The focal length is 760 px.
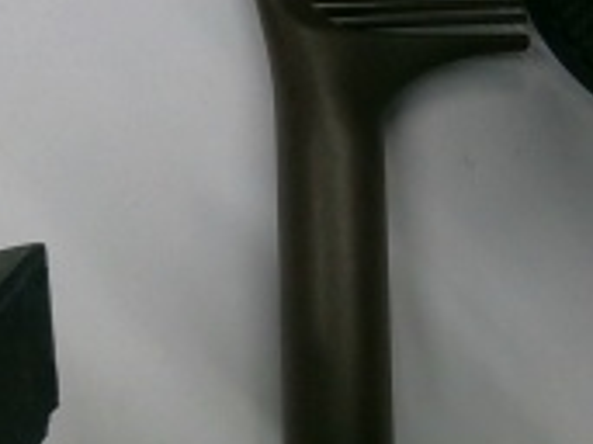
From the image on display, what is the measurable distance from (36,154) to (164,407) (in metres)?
0.05

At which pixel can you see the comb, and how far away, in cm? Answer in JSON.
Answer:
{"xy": [338, 345], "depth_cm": 12.1}

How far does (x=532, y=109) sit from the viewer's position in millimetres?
139

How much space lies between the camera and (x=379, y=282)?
0.407 feet

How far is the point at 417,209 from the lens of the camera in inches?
5.47

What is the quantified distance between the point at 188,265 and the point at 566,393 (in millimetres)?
73

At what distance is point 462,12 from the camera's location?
0.442ft

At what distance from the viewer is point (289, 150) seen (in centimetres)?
12.8

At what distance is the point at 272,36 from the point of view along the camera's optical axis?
13.3 centimetres

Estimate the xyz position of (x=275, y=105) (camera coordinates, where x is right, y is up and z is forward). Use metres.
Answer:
(-0.004, 0.020, 0.133)

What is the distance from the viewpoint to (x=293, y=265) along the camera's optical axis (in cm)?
12.6

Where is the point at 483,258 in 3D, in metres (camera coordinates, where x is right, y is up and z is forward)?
(0.034, -0.007, 0.138)

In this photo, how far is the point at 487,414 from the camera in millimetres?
137

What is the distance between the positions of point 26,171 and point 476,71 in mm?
86
